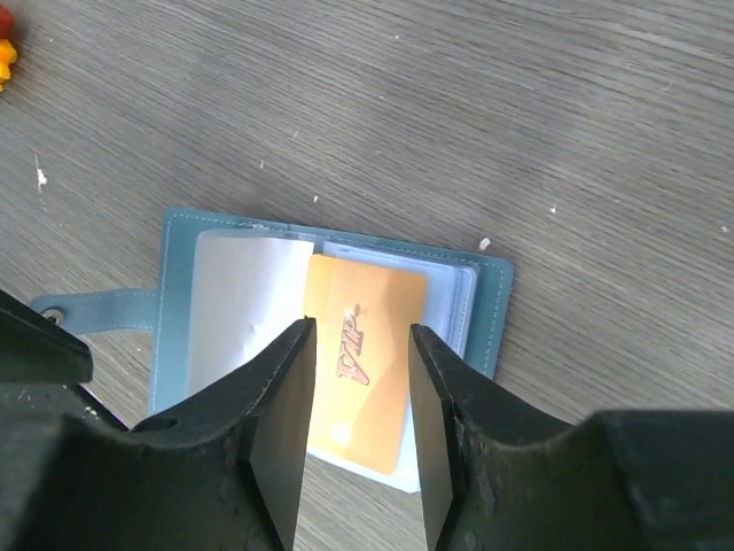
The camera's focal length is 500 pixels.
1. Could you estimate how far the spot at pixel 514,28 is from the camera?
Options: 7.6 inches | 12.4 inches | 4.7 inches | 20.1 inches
7.6 inches
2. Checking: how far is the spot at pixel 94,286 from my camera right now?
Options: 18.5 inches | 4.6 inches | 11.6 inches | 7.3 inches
11.6 inches
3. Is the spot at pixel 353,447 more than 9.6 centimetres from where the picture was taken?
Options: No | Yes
Yes
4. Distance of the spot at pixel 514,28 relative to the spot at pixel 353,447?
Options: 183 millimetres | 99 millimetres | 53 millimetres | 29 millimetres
183 millimetres
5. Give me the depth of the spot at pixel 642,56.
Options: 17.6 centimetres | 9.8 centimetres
17.6 centimetres
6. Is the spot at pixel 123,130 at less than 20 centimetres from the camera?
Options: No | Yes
No
